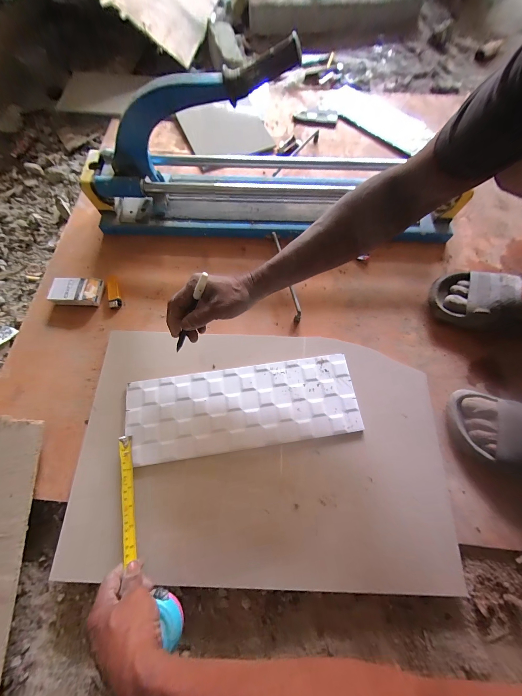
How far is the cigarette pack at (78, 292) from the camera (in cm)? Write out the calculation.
Edge pixels: (49, 290), (103, 293)
Actual size ~ 11.1 cm
Size in the image = sqrt((103 - 49)**2 + (293 - 290)**2) = 54 px
Focal length ~ 250 px
Distance from the camera = focal length * actual size / size in the image = 250 * 11.1 / 54 = 51.4 cm
